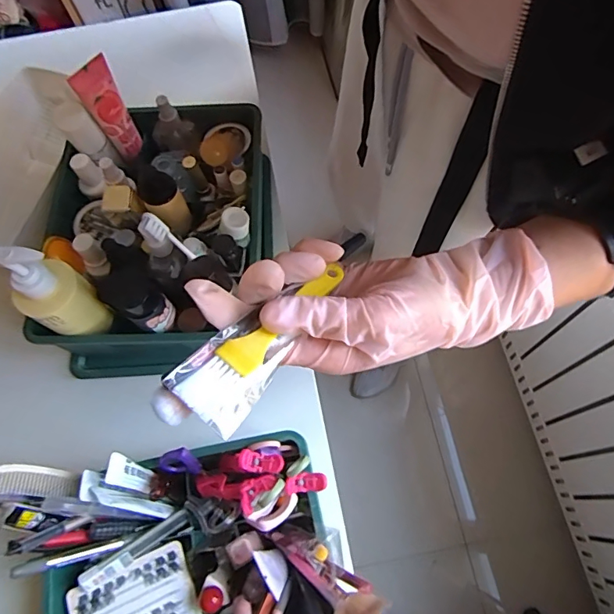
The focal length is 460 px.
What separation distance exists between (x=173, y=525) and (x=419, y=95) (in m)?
0.460

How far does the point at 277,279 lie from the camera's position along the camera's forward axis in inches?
9.75

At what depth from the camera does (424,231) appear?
57.2 cm

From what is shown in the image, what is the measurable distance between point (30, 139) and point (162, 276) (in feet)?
1.051

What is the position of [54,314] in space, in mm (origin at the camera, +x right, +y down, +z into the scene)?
(-225, 7, 418)

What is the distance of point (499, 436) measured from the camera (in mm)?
1297

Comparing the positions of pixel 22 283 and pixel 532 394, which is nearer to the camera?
pixel 22 283

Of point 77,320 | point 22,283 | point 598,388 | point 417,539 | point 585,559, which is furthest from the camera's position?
point 417,539

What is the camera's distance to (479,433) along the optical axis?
4.406 ft

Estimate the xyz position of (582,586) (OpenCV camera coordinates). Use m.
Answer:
(0.605, 0.613, 0.966)

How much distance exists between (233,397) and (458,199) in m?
0.373

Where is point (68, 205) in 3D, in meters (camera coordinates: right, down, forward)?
(-0.271, -0.116, 0.535)

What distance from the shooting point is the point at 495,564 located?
1.065 m

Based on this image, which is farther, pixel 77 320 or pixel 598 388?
pixel 598 388

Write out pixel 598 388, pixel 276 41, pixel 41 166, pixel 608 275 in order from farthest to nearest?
pixel 276 41
pixel 598 388
pixel 41 166
pixel 608 275

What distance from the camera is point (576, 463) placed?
2.899 feet

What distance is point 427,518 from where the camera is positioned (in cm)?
144.2

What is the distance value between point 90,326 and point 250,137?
0.293 metres

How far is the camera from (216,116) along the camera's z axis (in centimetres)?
57.1

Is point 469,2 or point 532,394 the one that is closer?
point 469,2

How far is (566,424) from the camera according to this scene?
877 millimetres

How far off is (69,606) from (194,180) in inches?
16.95

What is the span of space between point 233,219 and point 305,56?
58.50 inches
